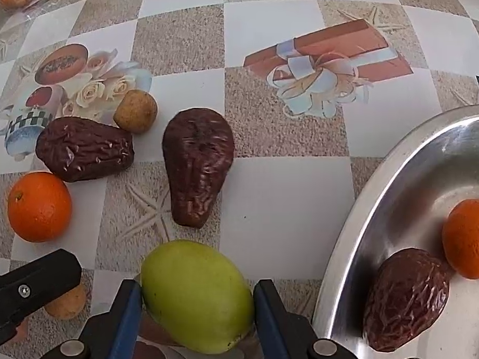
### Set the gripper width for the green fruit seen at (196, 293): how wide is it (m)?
0.047

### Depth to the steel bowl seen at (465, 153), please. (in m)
0.116

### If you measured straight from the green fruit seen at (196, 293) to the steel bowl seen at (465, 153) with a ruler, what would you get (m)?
0.147

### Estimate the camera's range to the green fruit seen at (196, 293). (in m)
0.109

